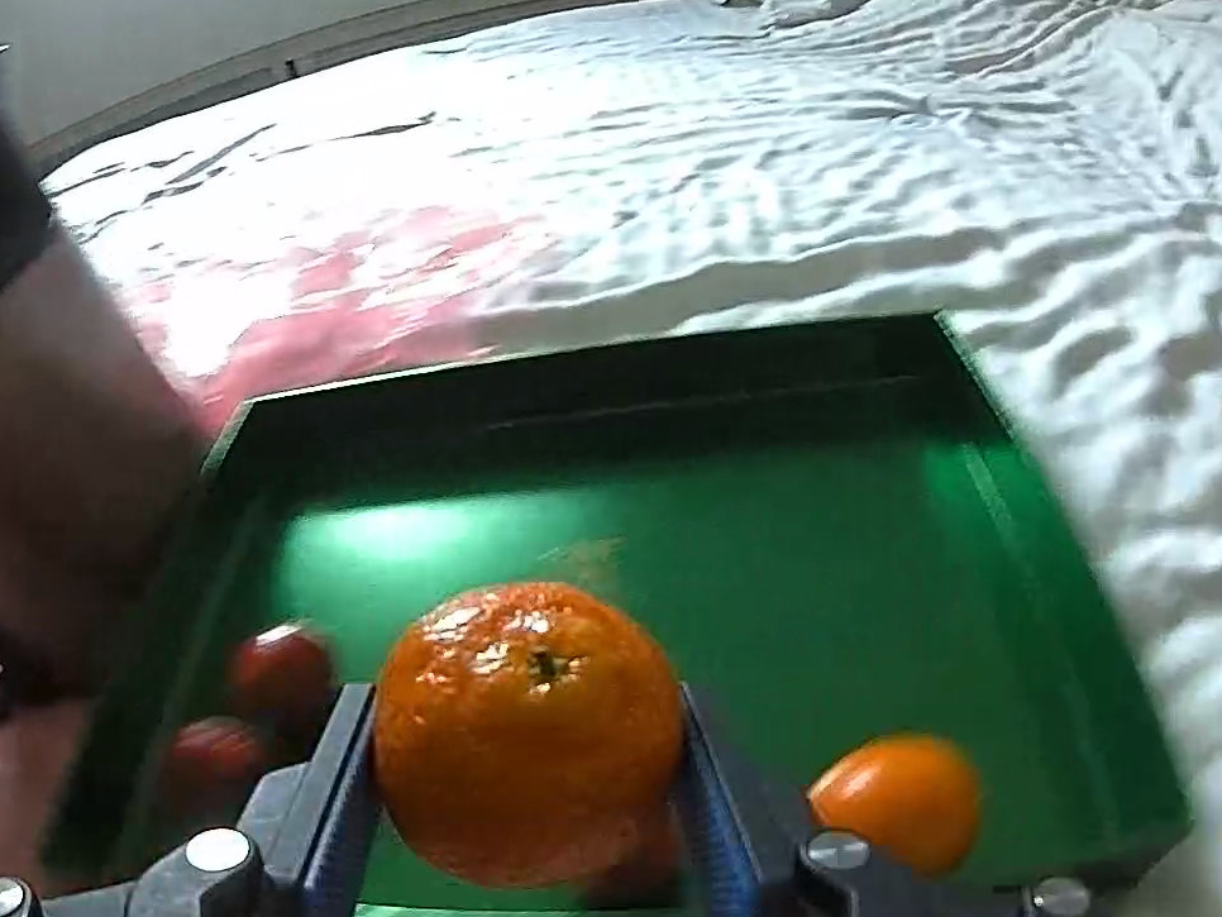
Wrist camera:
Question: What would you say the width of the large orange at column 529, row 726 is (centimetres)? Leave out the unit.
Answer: 4.2

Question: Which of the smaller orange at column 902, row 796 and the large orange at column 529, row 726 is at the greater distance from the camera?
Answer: smaller orange

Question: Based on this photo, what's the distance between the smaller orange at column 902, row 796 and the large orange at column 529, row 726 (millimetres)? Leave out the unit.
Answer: 101

